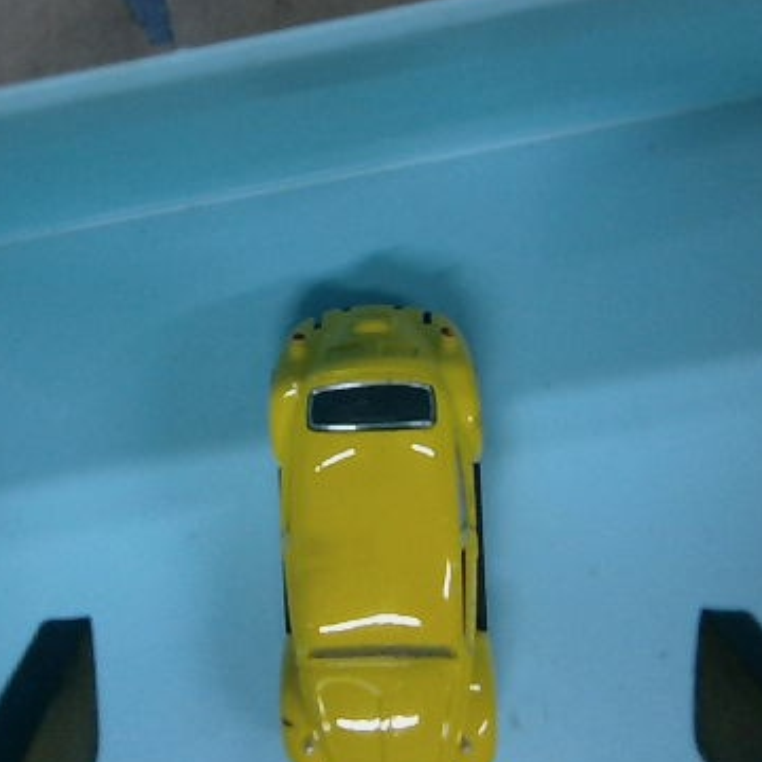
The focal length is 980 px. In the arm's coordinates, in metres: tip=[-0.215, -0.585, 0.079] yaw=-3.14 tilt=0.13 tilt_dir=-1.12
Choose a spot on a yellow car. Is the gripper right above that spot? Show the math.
Yellow car: pixel (377, 422)
Going straight down, the gripper lands at: (390, 580)
Offset right in the picture ≈ -0.002 m
Offset up in the picture ≈ 0.032 m
Picture right, in the arm's axes = (cos(yaw), sin(yaw)) = (cos(-3.14), sin(-3.14)) = (-1.000, -0.002)
Picture up, in the arm's axes = (-sin(yaw), cos(yaw)) = (0.002, -1.000)
Move = offset right × picture right + offset up × picture up = -0.002 × (-1.000, -0.002) + 0.032 × (0.002, -1.000) = (0.002, -0.032) m
Goal = tip + move = (-0.215, -0.585) + (0.002, -0.032) = (-0.213, -0.617) m
Distance to move = √(0.002² + (-0.032)²) = 0.032 m
Lined up (within 0.02 m)? 0.032 ≥ 0.02, so no
